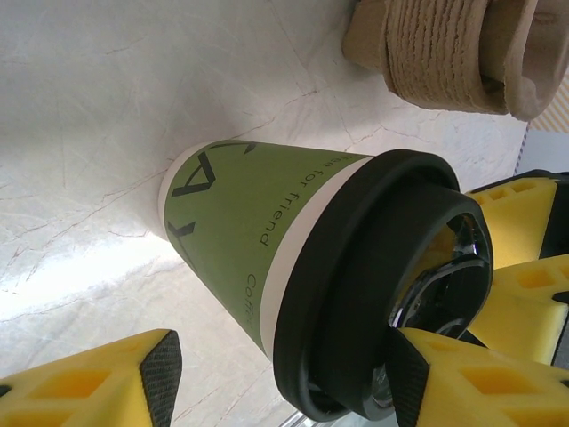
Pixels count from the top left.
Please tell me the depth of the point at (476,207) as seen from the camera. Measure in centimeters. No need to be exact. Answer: Roughly 10 centimetres.
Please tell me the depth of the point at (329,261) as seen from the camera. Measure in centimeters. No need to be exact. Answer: Roughly 8 centimetres.
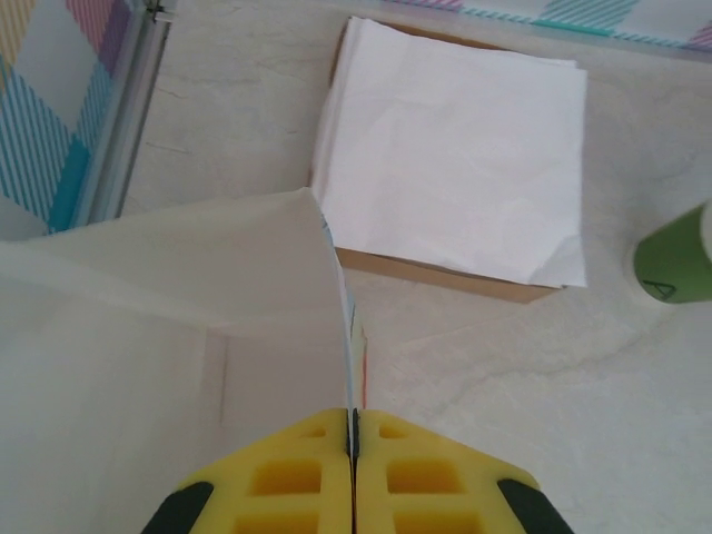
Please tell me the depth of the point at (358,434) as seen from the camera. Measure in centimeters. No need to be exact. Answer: Roughly 8 centimetres.
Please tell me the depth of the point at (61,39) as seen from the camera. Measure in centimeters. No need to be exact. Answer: Roughly 36 centimetres.
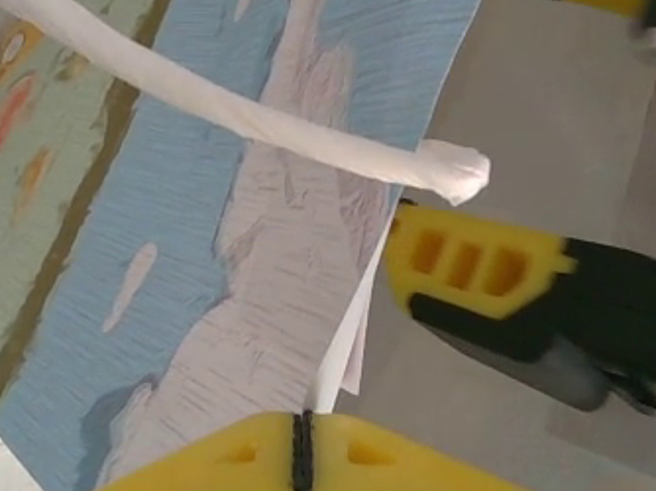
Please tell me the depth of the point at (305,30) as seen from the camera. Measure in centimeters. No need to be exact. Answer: Roughly 15 centimetres.
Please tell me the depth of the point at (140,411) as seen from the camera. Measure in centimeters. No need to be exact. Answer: Roughly 14 centimetres.
